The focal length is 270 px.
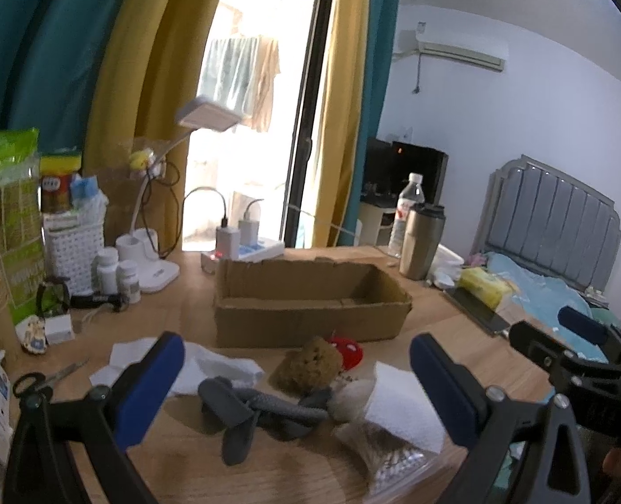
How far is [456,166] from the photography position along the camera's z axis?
1.951 metres

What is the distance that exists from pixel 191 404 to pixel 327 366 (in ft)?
0.480

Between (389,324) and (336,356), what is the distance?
0.114 m

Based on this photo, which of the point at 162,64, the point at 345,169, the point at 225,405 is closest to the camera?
the point at 225,405

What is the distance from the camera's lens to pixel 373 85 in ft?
5.062

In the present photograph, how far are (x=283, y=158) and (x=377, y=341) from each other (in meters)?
1.695

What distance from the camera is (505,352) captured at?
1.178 ft

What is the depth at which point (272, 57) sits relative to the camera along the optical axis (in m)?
1.501

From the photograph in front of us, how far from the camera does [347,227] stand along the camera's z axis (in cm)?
137.3

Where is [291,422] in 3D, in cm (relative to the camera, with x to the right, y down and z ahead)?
(-1.5, 15.0, 20.6)

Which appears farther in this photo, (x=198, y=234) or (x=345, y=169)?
(x=198, y=234)

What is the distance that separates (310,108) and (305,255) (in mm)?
977

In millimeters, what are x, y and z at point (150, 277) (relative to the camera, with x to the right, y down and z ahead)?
(-267, 42, 398)

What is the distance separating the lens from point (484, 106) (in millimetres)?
1687

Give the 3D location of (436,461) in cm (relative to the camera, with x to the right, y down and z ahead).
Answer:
(12.8, 20.3, 18.6)

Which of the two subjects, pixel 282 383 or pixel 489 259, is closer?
pixel 282 383

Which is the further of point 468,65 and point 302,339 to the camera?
point 468,65

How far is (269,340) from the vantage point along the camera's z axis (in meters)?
0.318

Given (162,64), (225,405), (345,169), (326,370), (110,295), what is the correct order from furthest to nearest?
(345,169)
(162,64)
(110,295)
(326,370)
(225,405)

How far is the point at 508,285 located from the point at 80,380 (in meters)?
0.787

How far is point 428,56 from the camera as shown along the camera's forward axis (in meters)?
1.784

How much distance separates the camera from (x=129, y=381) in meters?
0.065

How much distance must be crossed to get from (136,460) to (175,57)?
0.716 metres
